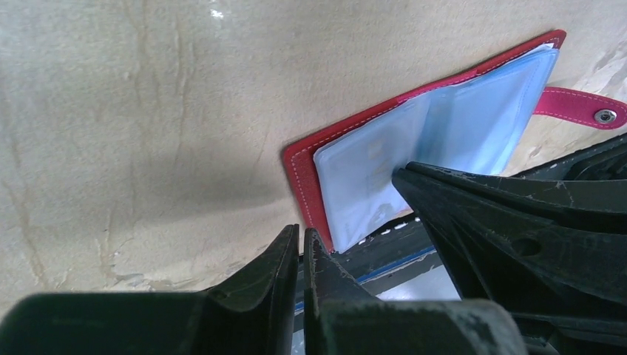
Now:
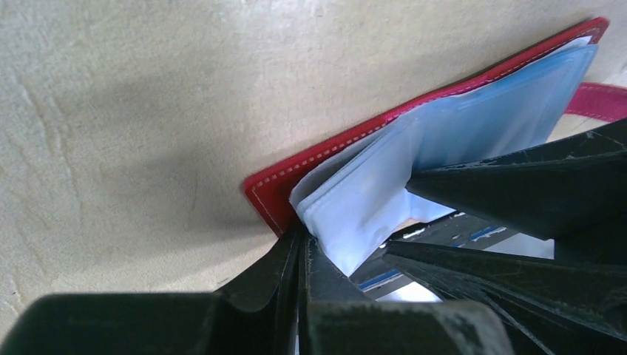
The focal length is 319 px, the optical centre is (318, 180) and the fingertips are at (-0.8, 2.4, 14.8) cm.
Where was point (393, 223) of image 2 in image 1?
[396, 205]
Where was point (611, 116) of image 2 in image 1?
[575, 118]
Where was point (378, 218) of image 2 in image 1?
[382, 192]
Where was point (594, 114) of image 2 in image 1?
[562, 115]
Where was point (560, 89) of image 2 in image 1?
[531, 87]
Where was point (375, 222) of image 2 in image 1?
[379, 196]
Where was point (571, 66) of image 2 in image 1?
[539, 65]
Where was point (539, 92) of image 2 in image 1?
[516, 87]
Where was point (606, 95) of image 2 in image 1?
[571, 98]
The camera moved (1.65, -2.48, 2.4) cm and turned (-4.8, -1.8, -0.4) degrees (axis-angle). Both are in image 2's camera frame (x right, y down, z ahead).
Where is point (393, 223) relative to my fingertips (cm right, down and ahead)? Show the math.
In image 1: (396, 205)
Lens distortion: small
With the camera's turn undone = (396, 205) rotated by (4.8, 1.8, 0.4) degrees = (406, 179)
Parallax in y = 179 - 223 = -44 px
Pixels from centre = 179 - 180 = -1 px
Depth = (focal length * move down - pixels from centre * move ahead) / parallax = (319 * (-2.48) - (-1) * 2.4) / (-44) = (-791.12 - (-2.4)) / (-44) = -788.72 / (-44) = 17.9 cm
Right of the camera = (x - centre x) * depth / focal length = (393 - 318) * 17.9 / 319 = 4.2 cm
Down from the camera = (y - centre y) * depth / focal length = (223 - 180) * 17.9 / 319 = 2.4 cm
From the fingertips = (right, down, depth) - fingertips = (4.2, 2.4, 17.9) - (-0.8, 2.4, 14.8) = (5.0, 0.0, 3.1) cm
Between the fingers? no
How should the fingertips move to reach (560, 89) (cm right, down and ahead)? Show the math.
In image 1: (531, 87)
Lens distortion: small
With the camera's turn undone = (531, 87) rotated by (4.8, 1.8, 0.4) degrees = (553, 56)
Parallax in y = 56 - 89 = -33 px
Pixels from centre = 56 - 180 = -124 px
Depth = (focal length * move down - pixels from centre * move ahead) / parallax = (319 * (-2.48) - (-124) * 2.4) / (-33) = (-791.12 - (-297.6)) / (-33) = -493.52 / (-33) = 15.0 cm
Right of the camera ~ 11.6 cm
Down from the camera ~ -4.3 cm
From the fingertips = (right, down, depth) - fingertips = (11.6, -4.3, 15.0) - (-0.8, 2.4, 14.8) = (12.4, -6.7, 0.2) cm
Between the fingers? no
